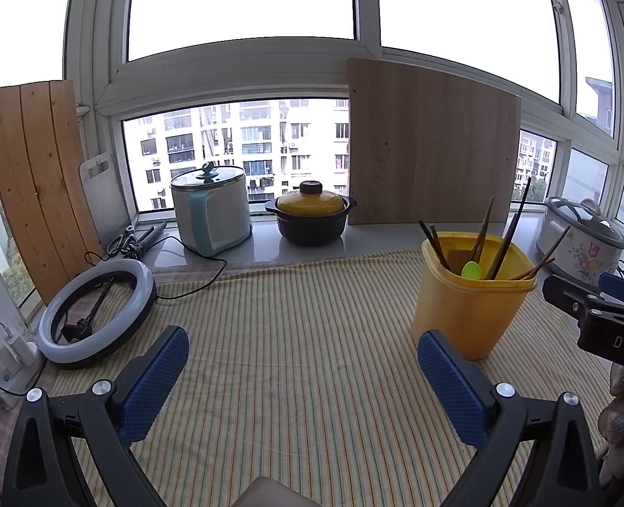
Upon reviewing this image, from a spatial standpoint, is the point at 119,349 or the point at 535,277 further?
the point at 119,349

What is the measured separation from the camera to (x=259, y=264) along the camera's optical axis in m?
0.522

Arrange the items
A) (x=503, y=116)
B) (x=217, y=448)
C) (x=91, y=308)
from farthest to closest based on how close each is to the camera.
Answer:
(x=503, y=116), (x=91, y=308), (x=217, y=448)

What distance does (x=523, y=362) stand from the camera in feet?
0.964

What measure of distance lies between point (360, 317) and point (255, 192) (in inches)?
19.08

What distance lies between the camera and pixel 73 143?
407 mm

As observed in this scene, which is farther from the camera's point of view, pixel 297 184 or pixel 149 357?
pixel 297 184

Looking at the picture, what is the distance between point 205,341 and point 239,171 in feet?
1.202

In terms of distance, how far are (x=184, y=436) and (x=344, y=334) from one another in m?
0.246

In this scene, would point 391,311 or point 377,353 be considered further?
point 391,311

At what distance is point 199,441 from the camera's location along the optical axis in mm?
223

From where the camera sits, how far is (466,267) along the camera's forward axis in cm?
26.7

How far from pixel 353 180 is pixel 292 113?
234 millimetres

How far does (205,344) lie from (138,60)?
2.195ft

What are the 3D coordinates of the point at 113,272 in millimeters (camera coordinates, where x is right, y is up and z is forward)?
(-376, -36, 428)

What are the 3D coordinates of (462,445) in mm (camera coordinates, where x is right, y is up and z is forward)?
(166, -206, 213)

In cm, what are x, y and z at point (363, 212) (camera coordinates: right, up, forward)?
(13.0, 10.1, 68.1)

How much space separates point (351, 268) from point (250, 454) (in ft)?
1.194

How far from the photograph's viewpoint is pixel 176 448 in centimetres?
21.0

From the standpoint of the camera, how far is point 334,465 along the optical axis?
0.212 m

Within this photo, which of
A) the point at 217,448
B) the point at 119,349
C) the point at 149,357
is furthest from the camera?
the point at 119,349

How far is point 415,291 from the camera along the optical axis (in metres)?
0.450

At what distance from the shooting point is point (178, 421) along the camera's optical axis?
24.0 centimetres
